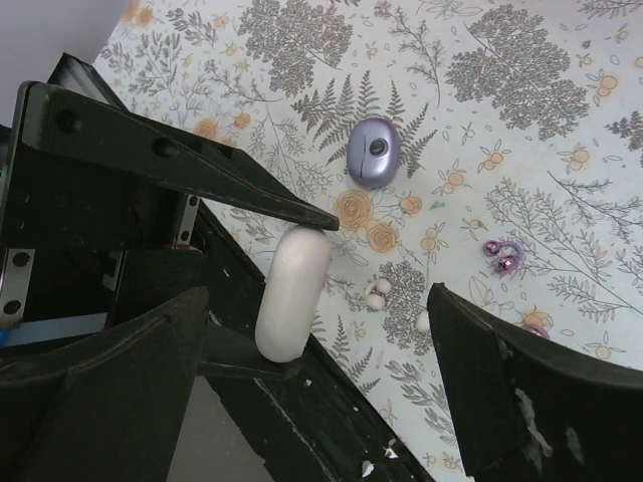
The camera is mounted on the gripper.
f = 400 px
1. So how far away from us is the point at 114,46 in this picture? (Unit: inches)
22 inches
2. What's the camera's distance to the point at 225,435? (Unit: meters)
0.42 meters
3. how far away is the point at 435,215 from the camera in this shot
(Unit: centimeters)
35 centimeters
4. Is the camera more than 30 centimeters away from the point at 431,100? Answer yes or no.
yes
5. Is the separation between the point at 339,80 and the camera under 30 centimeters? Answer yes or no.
no
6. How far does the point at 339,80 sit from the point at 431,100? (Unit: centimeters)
10 centimeters
